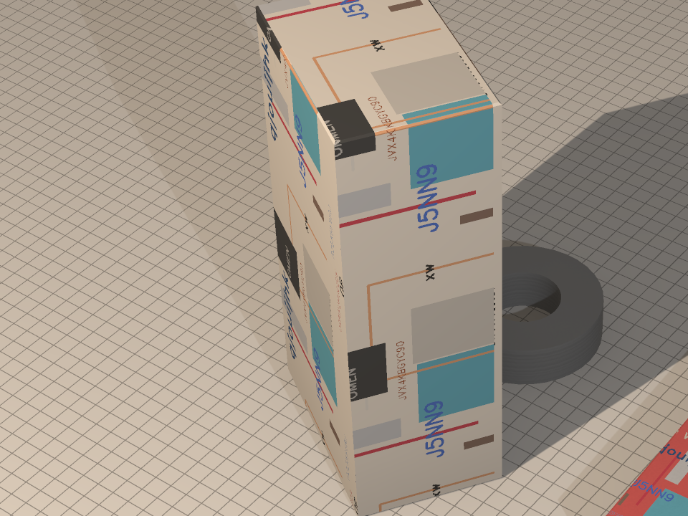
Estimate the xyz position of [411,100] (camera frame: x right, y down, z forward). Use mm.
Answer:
(23, -54, 705)

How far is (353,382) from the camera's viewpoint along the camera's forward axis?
75.9 cm

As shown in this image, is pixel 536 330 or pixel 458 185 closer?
pixel 458 185

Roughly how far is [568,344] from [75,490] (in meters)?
0.209

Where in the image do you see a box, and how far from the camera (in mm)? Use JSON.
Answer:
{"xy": [388, 241], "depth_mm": 723}

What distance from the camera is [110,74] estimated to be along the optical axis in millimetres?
1049

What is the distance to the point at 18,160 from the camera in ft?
3.267

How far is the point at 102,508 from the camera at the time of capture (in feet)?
2.678

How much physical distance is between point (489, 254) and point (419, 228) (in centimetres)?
3.3

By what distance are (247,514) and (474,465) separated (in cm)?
9.1

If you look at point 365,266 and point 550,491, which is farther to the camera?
point 550,491

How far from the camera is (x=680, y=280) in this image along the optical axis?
2.968 feet

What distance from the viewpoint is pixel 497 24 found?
106.6cm

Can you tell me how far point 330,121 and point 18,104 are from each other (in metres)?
0.370

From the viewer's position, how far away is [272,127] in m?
0.780

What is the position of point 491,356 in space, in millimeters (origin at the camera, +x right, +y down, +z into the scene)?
(55, 37, 774)

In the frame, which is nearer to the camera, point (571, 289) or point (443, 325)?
point (443, 325)

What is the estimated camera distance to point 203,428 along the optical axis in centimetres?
84.8
